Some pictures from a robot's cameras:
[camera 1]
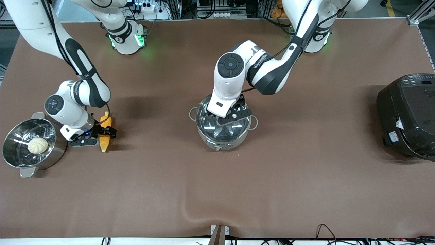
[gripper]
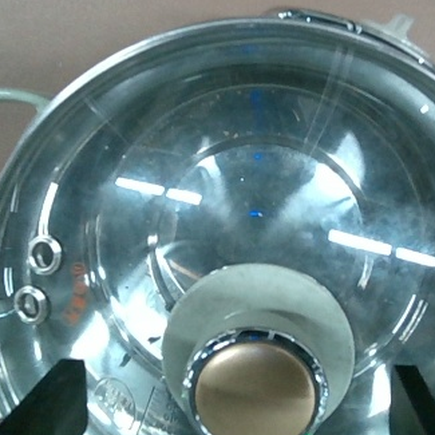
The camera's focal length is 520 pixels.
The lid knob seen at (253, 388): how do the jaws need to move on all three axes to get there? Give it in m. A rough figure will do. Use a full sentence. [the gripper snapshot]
To land the fingertips on the lid knob seen at (253, 388), translate the gripper 0.00 m to the right, 0.01 m up and 0.01 m back.
